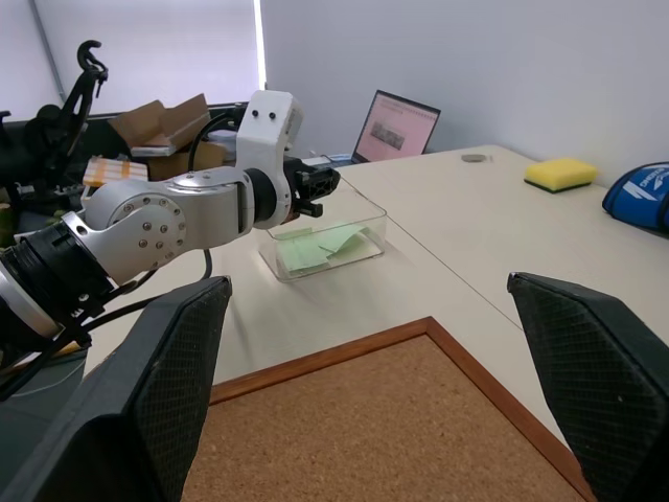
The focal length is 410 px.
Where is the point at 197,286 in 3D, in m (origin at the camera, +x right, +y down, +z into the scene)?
(-0.029, 0.007, 0.089)

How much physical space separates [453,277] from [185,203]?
11.88 inches

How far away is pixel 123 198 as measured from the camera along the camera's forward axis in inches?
10.29

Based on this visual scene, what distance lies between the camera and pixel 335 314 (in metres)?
0.41

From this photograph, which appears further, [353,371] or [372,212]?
[372,212]

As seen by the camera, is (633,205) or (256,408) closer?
(256,408)

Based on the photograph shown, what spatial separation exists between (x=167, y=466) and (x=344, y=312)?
1.143ft

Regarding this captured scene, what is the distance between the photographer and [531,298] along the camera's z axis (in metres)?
0.09

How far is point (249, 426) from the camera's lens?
0.945 ft

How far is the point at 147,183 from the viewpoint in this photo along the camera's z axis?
28.1 centimetres

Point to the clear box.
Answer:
(361, 215)

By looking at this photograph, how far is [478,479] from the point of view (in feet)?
0.82

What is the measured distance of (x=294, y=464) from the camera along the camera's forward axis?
0.859 feet

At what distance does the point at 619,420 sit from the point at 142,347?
0.251 ft

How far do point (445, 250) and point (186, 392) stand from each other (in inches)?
18.67

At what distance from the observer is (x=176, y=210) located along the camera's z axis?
11.09 inches

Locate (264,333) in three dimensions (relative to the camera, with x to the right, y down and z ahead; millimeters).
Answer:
(-60, 75, 382)

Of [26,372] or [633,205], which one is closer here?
[26,372]
